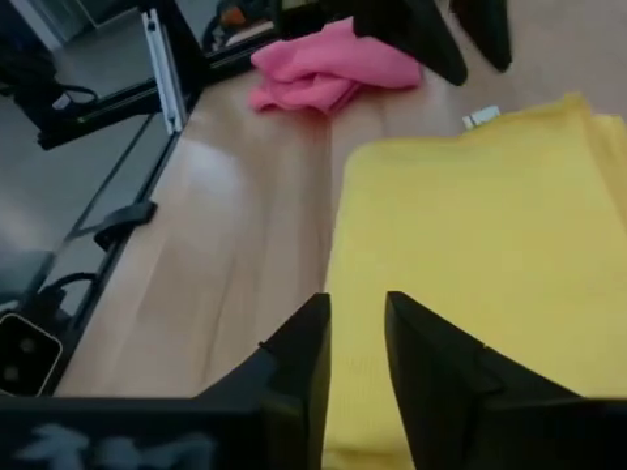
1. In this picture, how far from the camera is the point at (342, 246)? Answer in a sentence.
The depth is 25.5 cm.
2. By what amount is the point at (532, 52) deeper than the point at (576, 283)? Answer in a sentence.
It's 14.2 cm farther away.
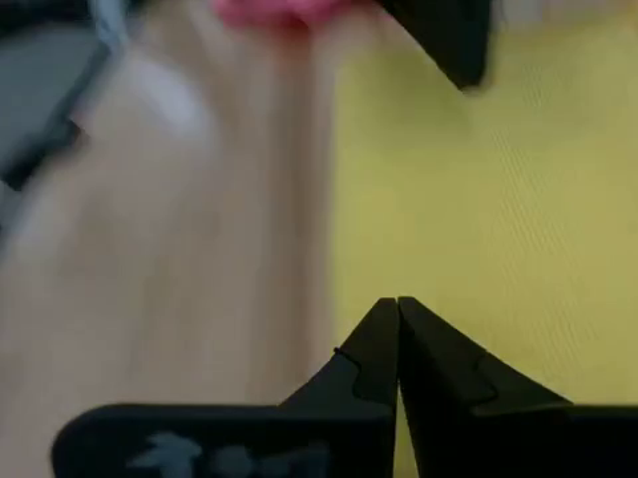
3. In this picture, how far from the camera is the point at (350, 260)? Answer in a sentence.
The depth is 16.6 cm.
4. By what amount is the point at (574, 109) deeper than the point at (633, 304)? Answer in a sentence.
It's 5.4 cm farther away.
